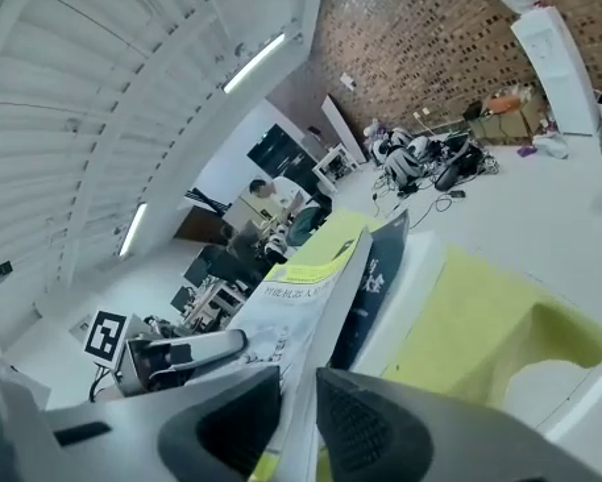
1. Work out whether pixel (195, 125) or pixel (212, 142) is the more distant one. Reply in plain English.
From the camera's viewpoint, the farther of pixel (195, 125) and pixel (212, 142) is pixel (212, 142).
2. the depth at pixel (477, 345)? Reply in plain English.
The camera is separated from pixel (477, 345) by 0.11 metres.
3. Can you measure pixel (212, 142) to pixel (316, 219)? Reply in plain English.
A straight line from pixel (212, 142) to pixel (316, 219) would be 3.00 metres long.
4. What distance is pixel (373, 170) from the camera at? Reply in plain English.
Relative to the camera, pixel (373, 170) sits at a depth of 3.56 metres.
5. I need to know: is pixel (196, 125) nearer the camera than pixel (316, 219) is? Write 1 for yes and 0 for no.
0
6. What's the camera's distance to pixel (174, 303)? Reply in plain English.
From where the picture was taken, pixel (174, 303) is about 3.43 metres away.
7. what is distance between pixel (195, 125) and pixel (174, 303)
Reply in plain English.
Going straight from pixel (195, 125) to pixel (174, 303) covers 3.37 metres.
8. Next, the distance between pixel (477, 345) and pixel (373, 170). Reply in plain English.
Between pixel (477, 345) and pixel (373, 170), the distance is 3.91 metres.
